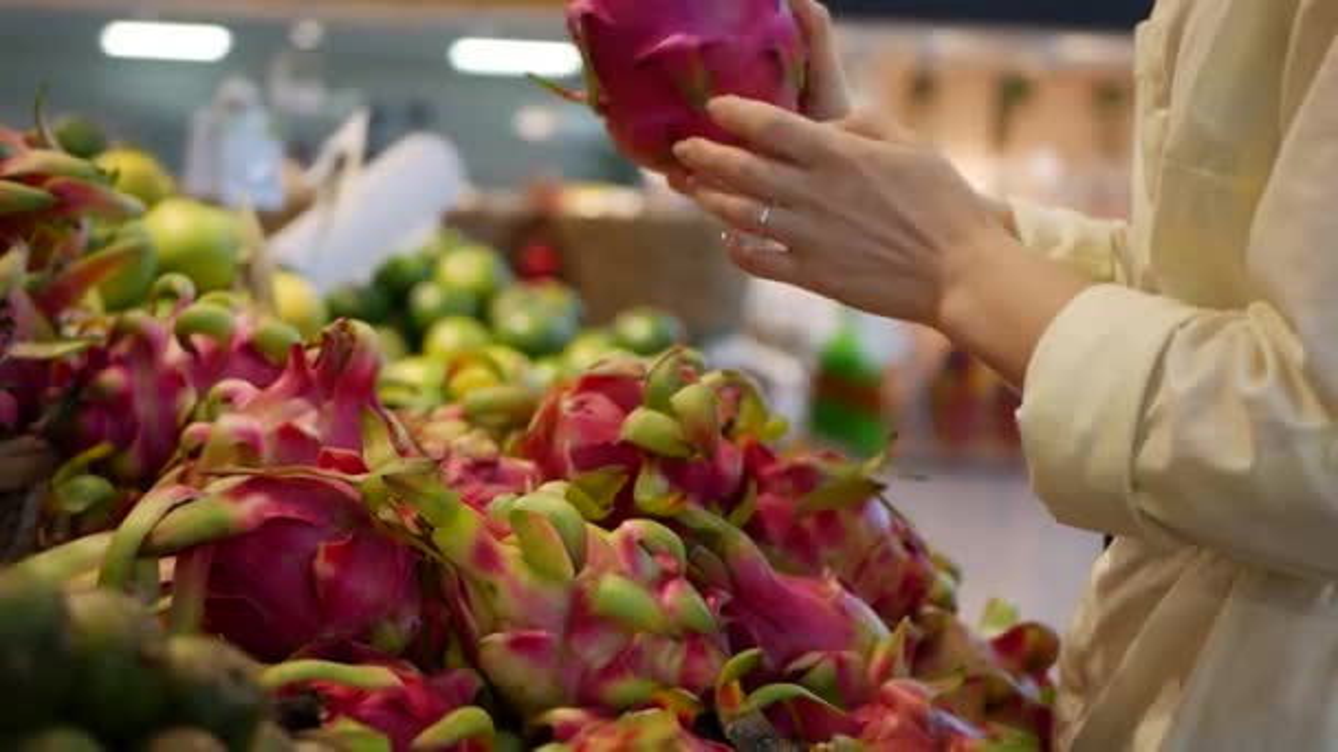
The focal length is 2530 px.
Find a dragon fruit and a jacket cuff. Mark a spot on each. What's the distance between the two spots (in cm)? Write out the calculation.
Dragon fruit: pixel (575, 605), depth: about 110.6 cm
Jacket cuff: pixel (1094, 403), depth: about 110.6 cm
Offset in the image plane: about 24.3 cm
Depth offset = 110.6 - 110.6 = 0.0 cm
Straight-line distance = sqrt(offset in the image plane^2 + depth offset^2) = sqrt(24.3^2 + 0.0^2) = 24.3 cm
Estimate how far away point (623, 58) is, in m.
1.240
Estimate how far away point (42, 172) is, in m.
1.338
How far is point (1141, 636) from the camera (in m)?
1.201
